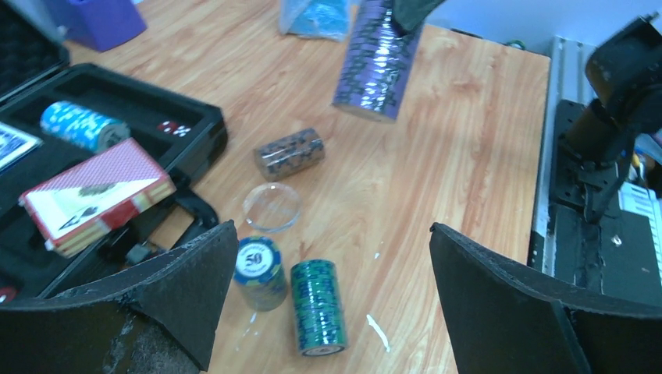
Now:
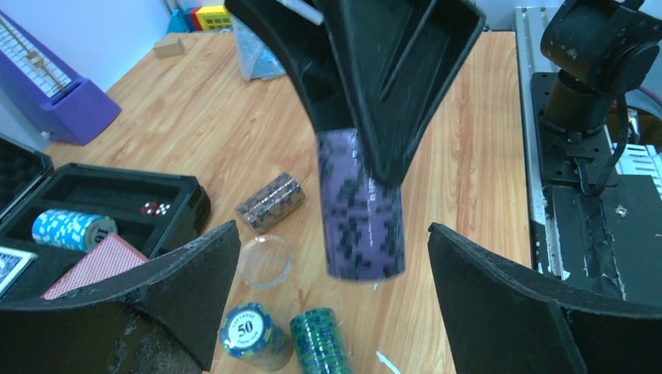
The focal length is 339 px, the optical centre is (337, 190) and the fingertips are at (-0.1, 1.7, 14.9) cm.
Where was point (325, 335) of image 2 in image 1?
[325, 285]
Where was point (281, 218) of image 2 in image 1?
[296, 171]
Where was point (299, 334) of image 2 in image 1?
[301, 279]
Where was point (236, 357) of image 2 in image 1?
[241, 283]
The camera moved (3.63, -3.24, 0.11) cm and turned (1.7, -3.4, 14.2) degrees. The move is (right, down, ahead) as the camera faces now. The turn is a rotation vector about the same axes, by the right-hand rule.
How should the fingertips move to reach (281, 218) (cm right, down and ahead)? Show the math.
Same point in image 1: (296, 171)
Lens distortion: small
With the camera's turn undone = (296, 171) rotated by (-1.7, 3.4, -14.2) degrees = (314, 189)
Disparity in x = 314 - 281 = 33 px
Pixels from centre = 314 - 337 = -23 px
Depth = (focal length · move right - pixels from centre · move ahead) / disparity = (339 · 3.63 - (-23) · 0.11) / 33 = (1230.57 - (-2.53)) / 33 = 1233.1 / 33 = 37.4 cm
Right of the camera = (x - centre x) · depth / focal length = (281 - 337) · 37.4 / 339 = -6.2 cm
Down from the camera = (y - centre y) · depth / focal length = (218 - 190) · 37.4 / 339 = 3.1 cm
From the fingertips = (right, down, depth) - fingertips = (-6.2, 3.1, 37.4) - (-0.1, 1.7, 14.9) = (-6.1, 1.4, 22.5) cm
Between the fingers? no
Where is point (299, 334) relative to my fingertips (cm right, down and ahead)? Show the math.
Same point in image 1: (301, 279)
Lens distortion: small
With the camera's turn undone = (301, 279) rotated by (-1.7, 3.4, -14.2) degrees = (345, 293)
Disparity in x = 345 - 299 = 46 px
Pixels from centre = 345 - 337 = 8 px
Depth = (focal length · move right - pixels from centre · move ahead) / disparity = (339 · 3.63 - 8 · 0.11) / 46 = (1230.57 - 0.88) / 46 = 1229.69 / 46 = 26.7 cm
Right of the camera ≈ -3.0 cm
Down from the camera ≈ 11.5 cm
From the fingertips = (right, down, depth) - fingertips = (-3.0, 11.5, 26.7) - (-0.1, 1.7, 14.9) = (-2.9, 9.8, 11.8) cm
Between the fingers? no
